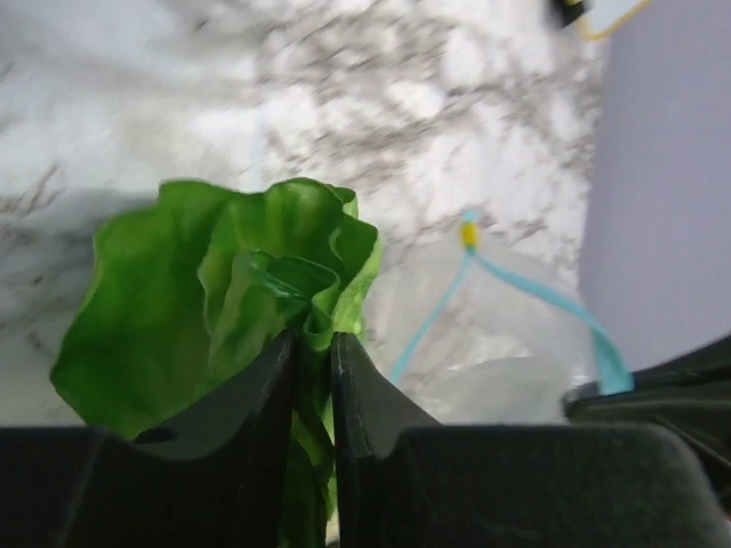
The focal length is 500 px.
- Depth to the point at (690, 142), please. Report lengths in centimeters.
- roughly 67.0 cm
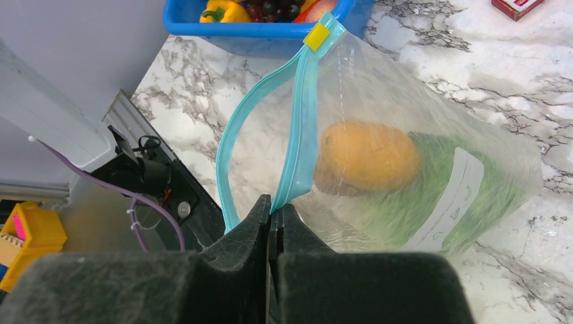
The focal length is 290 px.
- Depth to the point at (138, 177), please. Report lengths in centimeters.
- roughly 47.1 cm
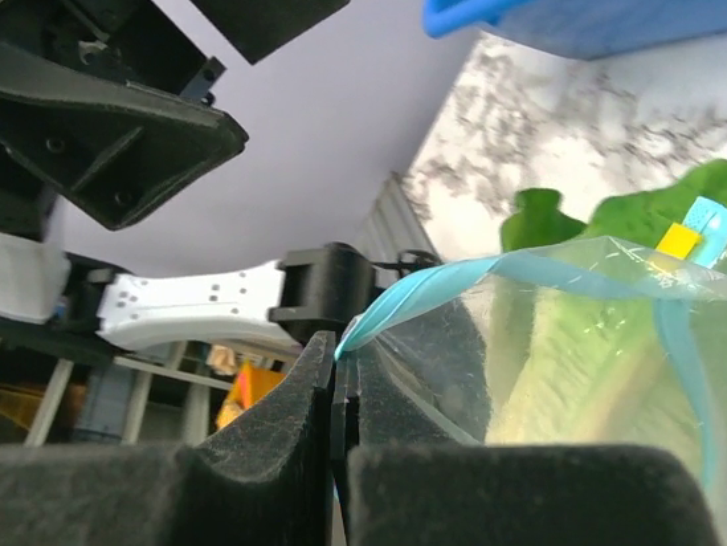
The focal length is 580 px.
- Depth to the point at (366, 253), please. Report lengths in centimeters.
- roughly 75.8 cm
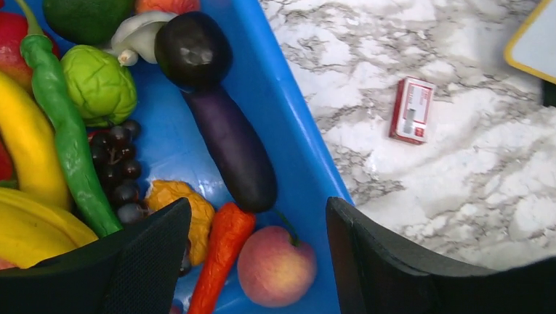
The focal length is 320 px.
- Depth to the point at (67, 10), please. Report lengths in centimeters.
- roughly 24.9 cm
